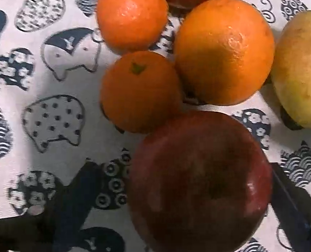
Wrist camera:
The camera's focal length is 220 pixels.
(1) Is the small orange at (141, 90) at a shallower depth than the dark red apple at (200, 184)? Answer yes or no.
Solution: no
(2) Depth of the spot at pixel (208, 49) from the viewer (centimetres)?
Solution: 10.0
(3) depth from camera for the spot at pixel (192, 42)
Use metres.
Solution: 0.103
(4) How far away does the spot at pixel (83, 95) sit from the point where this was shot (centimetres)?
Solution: 13.7
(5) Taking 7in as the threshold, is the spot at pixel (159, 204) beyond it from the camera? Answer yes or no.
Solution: no
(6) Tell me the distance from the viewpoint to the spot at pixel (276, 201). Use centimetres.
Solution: 8.5
